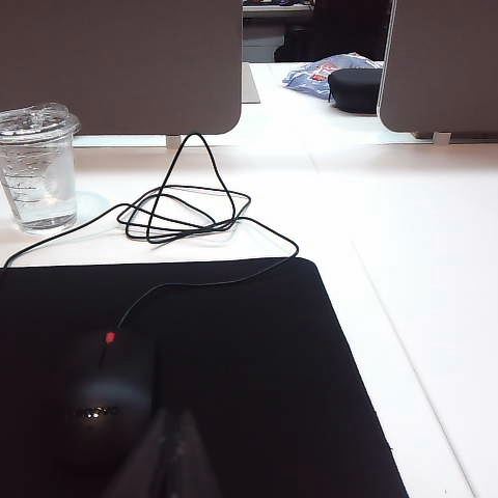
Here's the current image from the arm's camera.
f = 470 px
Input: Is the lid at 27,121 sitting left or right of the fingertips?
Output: left
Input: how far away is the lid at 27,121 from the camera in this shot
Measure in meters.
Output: 0.450 m
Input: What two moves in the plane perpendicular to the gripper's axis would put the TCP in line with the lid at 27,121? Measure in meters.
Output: left by 0.182 m / down by 0.052 m
